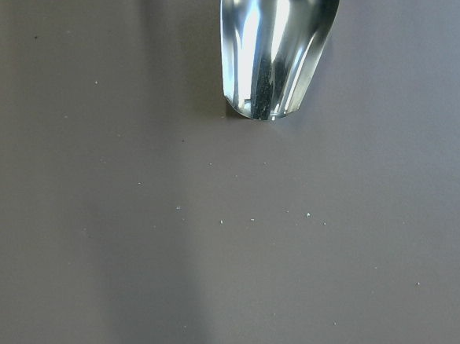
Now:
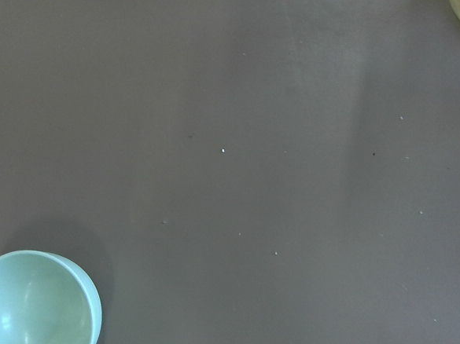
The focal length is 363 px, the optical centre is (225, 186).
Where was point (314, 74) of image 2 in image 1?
out of view
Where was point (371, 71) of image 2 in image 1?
out of view
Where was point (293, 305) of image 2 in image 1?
[32, 208]
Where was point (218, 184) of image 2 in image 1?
out of view
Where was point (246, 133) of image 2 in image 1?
out of view
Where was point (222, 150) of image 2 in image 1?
out of view
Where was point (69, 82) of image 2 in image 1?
out of view
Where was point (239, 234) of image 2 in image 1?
out of view
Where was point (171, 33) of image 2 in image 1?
out of view
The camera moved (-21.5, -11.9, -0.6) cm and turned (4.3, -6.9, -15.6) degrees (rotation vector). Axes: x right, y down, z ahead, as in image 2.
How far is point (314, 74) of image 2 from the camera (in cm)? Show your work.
Match in image 1: out of view, so can't triangulate
Estimated depth ≈ 38.2 cm
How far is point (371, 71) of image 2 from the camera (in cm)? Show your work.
Match in image 1: out of view, so can't triangulate
Estimated depth ≈ 37.5 cm
